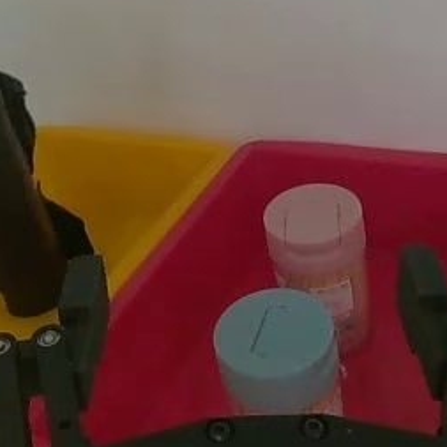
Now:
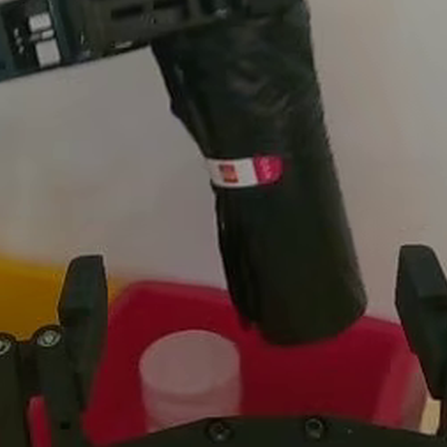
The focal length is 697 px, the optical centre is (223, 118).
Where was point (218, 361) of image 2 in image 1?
[340, 212]
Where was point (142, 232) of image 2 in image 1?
[251, 93]
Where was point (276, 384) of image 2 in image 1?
[398, 232]
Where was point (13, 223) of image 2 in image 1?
[123, 96]
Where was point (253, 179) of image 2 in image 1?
moved
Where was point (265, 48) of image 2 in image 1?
moved
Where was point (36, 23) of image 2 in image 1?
moved
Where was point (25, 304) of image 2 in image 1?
[144, 172]
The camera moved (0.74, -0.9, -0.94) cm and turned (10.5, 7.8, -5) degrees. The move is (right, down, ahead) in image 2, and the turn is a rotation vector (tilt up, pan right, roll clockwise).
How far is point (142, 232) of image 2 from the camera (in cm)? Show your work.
Same point in image 1: (251, 93)
Lens distortion: small
Without the rotation = (251, 93) rotated by (-10.5, -7.8, 5) degrees = (152, 220)
Disparity in y = 220 − 232 = -12 px
Pixels from centre = 220 − 118 = 102 px
Depth = (focal length × move down − pixels from centre × move ahead) ÷ disparity = (697 × (-0.9) − 102 × (-0.94)) ÷ (-12) = (-627.3 − (-95.88)) ÷ (-12) = -531.42 ÷ (-12) = 44.3 cm
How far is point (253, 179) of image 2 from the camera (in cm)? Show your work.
Same point in image 1: it moved, so can't triangulate
Estimated depth ≈ 23.7 cm
